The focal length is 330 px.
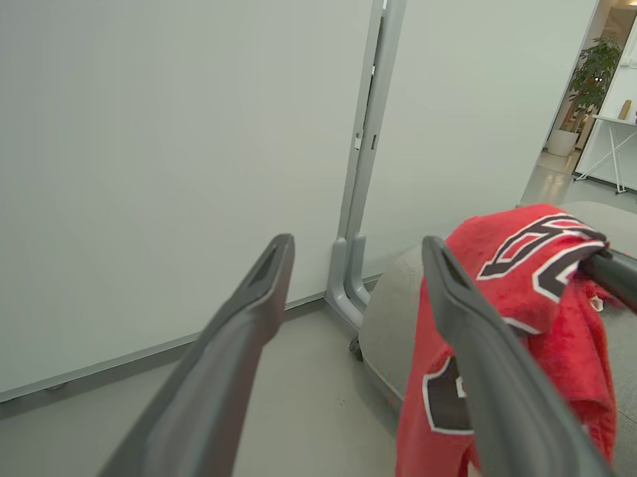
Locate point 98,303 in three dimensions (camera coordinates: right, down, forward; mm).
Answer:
(-367, 108, 568)

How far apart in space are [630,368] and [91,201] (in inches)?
29.81

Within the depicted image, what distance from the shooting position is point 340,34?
0.579m

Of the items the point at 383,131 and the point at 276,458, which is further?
the point at 383,131

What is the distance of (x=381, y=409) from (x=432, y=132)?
27.10 inches

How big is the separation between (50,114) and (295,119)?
1.188ft

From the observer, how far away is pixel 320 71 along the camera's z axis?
593 millimetres

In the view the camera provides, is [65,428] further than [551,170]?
No

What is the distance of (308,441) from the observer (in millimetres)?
602

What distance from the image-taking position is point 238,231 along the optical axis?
656 mm

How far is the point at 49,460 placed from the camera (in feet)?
1.739

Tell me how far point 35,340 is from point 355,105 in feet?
2.317

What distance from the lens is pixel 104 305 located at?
57.6cm

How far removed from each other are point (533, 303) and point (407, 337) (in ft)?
1.466

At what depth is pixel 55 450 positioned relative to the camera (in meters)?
0.546

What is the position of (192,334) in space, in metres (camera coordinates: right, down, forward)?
(-0.262, 0.202, 0.706)

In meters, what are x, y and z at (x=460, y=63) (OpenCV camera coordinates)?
(0.360, -0.446, 0.772)

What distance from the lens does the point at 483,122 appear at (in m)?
0.936

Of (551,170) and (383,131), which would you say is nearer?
(383,131)

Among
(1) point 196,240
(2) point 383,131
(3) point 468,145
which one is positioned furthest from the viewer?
(3) point 468,145

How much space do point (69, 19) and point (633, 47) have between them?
446.1 cm

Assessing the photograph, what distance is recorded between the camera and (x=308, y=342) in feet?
2.685

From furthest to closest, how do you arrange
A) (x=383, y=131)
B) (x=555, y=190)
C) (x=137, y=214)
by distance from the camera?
1. (x=555, y=190)
2. (x=383, y=131)
3. (x=137, y=214)
